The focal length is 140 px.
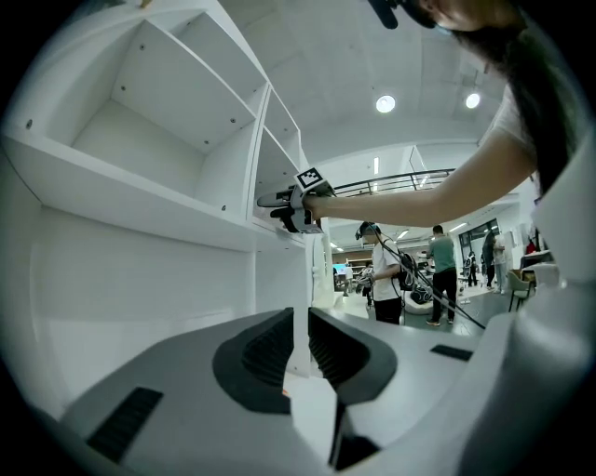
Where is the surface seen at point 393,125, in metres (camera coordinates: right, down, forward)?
(3.104, -3.731, 3.334)

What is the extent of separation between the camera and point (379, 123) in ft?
11.365

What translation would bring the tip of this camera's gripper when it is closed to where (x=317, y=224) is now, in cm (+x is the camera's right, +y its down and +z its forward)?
(3.9, -8.9, 24.9)

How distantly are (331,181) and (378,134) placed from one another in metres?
2.906

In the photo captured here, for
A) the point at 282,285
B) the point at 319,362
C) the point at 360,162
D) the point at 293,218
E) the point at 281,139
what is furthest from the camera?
the point at 360,162

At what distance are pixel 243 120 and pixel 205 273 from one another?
18.54 inches

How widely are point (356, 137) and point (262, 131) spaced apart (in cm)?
526.7

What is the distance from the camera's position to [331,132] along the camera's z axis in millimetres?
4179

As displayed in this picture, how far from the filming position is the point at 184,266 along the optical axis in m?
0.331

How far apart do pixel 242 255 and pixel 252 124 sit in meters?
0.457

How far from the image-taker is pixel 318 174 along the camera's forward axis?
0.323 metres

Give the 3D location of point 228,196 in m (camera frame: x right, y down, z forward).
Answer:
(-0.151, -0.090, 0.278)

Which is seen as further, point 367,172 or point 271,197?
point 367,172

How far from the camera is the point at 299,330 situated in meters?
0.459

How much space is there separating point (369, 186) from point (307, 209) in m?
4.462

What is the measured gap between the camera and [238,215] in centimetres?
25.0

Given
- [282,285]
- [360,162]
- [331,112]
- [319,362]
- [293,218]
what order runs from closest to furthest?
[319,362], [293,218], [282,285], [331,112], [360,162]

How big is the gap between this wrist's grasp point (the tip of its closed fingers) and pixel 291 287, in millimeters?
414

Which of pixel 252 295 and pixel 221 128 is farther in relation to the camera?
pixel 252 295

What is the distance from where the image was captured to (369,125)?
364.4cm

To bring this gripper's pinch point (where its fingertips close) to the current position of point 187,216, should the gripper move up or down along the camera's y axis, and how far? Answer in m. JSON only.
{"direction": "up", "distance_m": 0.089}

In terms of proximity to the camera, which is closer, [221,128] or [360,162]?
[221,128]

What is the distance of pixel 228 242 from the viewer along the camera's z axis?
374 millimetres

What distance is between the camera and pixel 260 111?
1.088ft

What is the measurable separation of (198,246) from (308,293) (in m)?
0.396

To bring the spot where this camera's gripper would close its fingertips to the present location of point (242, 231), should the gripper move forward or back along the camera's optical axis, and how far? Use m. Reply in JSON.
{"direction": "forward", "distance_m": 0.171}

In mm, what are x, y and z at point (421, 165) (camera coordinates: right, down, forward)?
(4187, -2516, 3569)
